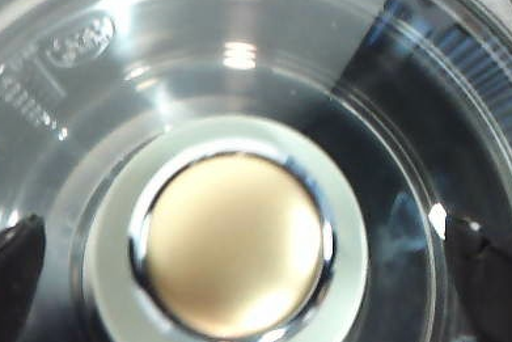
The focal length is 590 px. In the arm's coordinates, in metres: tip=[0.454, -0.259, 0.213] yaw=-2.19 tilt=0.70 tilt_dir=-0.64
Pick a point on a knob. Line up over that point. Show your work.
Knob: pixel (229, 248)
Going straight down, the gripper lands at: (245, 232)
Offset right in the picture ~ -0.004 m
Offset up in the picture ~ -0.003 m
Picture right, in the arm's axes = (cos(yaw), sin(yaw)) = (cos(-2.19), sin(-2.19)) = (-0.580, -0.814)
Picture up, in the arm's axes = (-sin(yaw), cos(yaw)) = (0.814, -0.580)
Move = offset right * picture right + offset up * picture up = -0.004 * (-0.580, -0.814) + (-0.003) * (0.814, -0.580) = (0.000, 0.005) m
New position = tip + move = (0.454, -0.259) + (0.000, 0.005) = (0.454, -0.254) m
Length of the move = sqrt(0.000**2 + 0.005**2) = 0.005 m
Lined up to begin with (within 0.02 m)? 0.005 < 0.02, so yes
